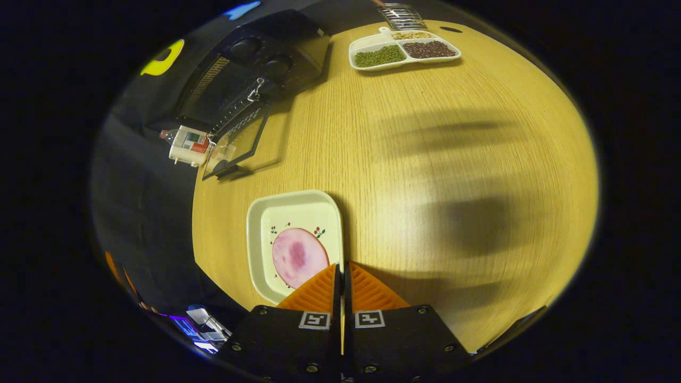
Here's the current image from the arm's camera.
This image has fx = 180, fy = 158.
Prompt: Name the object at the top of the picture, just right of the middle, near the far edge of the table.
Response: A divided white tray of beans or grains

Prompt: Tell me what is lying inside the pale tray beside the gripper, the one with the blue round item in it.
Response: The round item in it is pink, not blue.

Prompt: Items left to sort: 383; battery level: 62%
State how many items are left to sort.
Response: 383 items

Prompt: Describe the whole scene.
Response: A gripper with orange fingers reaches over a light wooden table, seen through a wide fisheye lens. A pale tray holding a round pink item sits near the fingers, and a divided dish of beans or grains is at the far side. A black appliance with its door open stands on the left.

Prompt: how far apart the point near <289, 213> and the wooden table near <425, 159>
In m, please.
Response: It comes to 0.150 metres.

Prompt: If I'm looking through this camera, how far away is the wooden table near <425, 159> in m?
Response: Maybe 0.120 metres.

